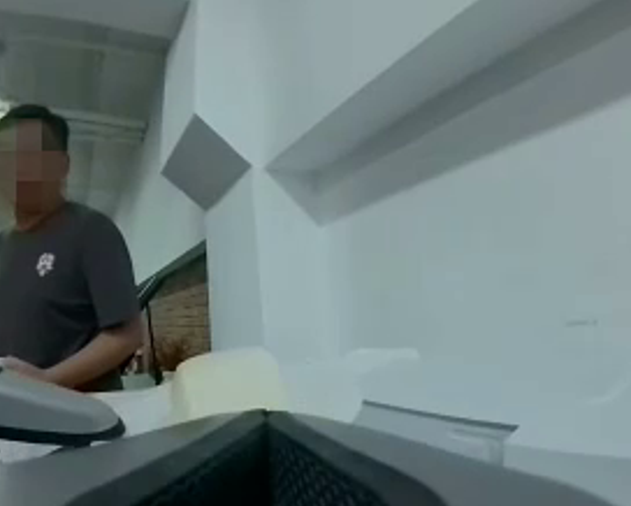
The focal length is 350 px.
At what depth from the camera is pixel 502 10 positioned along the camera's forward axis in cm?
42.7

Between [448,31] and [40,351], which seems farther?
[40,351]

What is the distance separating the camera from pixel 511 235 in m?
0.550

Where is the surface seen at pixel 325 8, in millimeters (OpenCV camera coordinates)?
(35, -548, 689)

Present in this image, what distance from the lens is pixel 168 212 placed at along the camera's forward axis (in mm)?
2054

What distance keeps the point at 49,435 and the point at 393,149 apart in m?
0.773

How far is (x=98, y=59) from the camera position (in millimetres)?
2369

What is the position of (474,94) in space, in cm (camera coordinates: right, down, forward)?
(30.0, -29.0, 59.4)

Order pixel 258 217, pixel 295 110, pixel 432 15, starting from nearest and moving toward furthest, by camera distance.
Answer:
pixel 432 15 < pixel 295 110 < pixel 258 217

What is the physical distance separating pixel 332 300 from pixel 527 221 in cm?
52.6

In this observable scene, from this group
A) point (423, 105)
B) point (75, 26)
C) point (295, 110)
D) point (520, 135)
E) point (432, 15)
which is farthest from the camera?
point (75, 26)

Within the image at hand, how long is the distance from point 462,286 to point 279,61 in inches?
28.16

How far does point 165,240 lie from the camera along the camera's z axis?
2059 mm

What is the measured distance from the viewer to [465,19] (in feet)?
1.465

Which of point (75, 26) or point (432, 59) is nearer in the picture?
point (432, 59)

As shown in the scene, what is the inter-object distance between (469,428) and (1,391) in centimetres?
29.6

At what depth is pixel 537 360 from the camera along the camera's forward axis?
0.504 m

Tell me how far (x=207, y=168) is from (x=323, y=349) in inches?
24.62

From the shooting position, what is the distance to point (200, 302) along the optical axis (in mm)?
1968

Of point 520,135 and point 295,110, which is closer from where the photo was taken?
point 520,135

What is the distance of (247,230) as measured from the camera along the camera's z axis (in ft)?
3.021

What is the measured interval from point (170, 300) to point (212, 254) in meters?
1.626

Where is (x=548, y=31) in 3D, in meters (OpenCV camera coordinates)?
(0.392, -0.356, 0.467)
